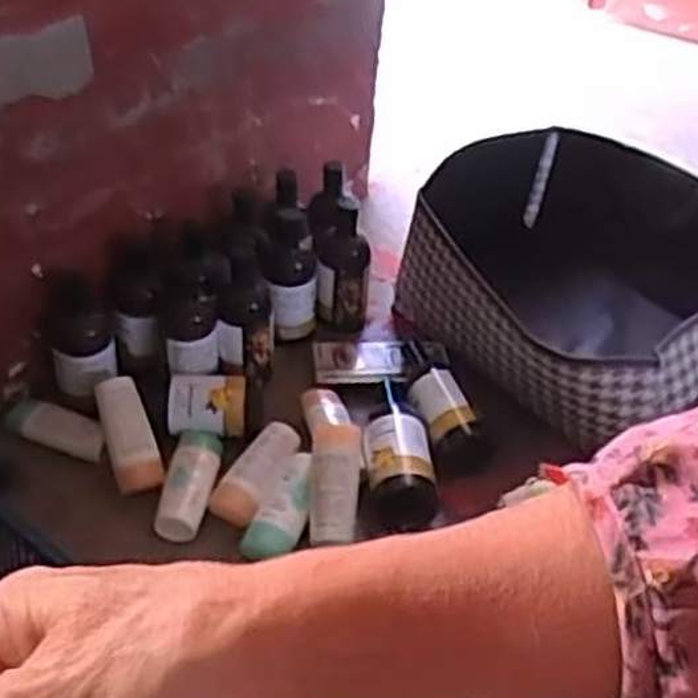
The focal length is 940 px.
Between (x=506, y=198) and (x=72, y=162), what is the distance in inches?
24.21

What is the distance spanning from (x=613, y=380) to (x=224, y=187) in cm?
51.6

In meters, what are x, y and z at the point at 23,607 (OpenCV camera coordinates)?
(-0.099, 0.077, 0.290)

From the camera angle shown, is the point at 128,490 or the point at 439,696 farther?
the point at 128,490

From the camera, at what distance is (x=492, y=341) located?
3.421 ft

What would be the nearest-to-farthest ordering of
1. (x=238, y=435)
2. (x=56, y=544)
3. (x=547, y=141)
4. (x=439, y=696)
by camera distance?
(x=439, y=696)
(x=56, y=544)
(x=238, y=435)
(x=547, y=141)

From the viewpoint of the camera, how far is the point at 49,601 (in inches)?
11.30

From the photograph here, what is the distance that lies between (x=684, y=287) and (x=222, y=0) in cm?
68.5

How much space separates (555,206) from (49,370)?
707mm

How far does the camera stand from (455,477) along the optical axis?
1.035 m

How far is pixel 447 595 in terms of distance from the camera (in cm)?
31.1

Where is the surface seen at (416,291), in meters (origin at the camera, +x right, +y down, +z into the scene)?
(0.083, -0.073, 1.176)

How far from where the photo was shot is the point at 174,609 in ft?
0.924

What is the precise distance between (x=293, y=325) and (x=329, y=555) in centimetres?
85.2

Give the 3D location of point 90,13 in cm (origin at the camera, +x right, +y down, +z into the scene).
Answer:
(-24.6, -31.9, 86.0)

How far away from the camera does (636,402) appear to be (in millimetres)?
965

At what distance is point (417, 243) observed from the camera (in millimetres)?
1145

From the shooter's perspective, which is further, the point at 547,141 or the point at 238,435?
the point at 547,141

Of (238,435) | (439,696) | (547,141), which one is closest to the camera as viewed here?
(439,696)

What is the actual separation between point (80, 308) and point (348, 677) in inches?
30.97

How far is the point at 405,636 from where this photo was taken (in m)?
0.308

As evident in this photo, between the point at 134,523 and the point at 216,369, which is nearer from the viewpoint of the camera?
the point at 134,523

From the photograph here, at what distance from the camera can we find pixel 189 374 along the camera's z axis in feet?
3.389
